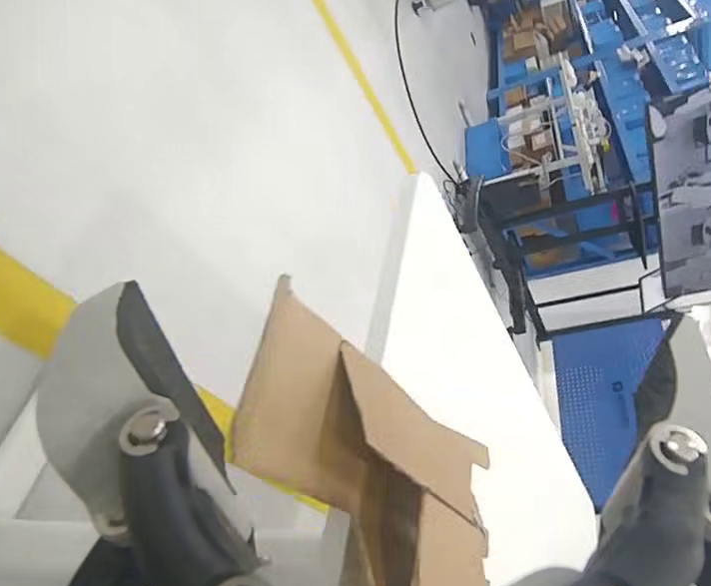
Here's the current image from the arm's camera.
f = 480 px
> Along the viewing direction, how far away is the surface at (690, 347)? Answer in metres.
0.098 metres
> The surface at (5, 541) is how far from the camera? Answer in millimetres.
540 millimetres
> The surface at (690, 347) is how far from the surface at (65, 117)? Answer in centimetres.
97.3 centimetres
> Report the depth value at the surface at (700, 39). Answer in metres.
3.503 metres
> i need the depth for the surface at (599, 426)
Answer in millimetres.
3415 millimetres
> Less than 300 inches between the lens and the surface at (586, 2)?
yes
